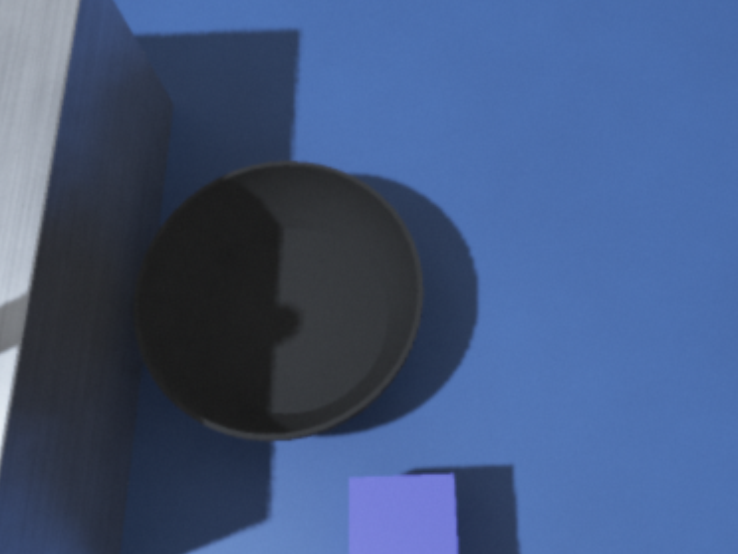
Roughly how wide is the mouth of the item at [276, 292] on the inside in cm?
8.1
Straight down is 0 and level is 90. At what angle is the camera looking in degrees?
21
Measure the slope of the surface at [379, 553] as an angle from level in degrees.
0
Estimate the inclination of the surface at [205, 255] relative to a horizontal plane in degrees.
54
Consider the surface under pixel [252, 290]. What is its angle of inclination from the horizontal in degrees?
0
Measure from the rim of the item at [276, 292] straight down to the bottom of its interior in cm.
2.4
